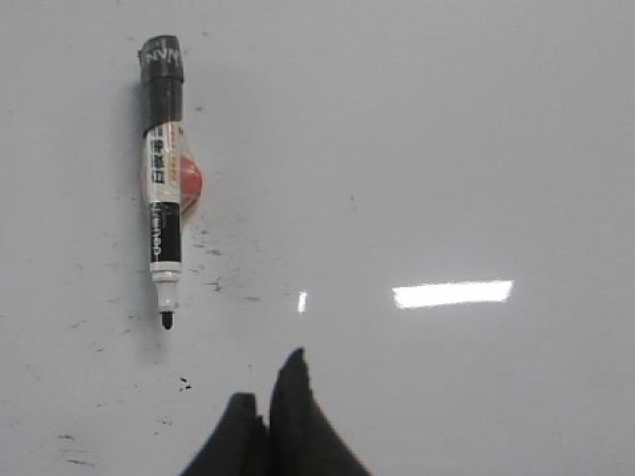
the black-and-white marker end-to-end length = 138 millimeters
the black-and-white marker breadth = 18 millimeters
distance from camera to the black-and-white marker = 305 millimeters
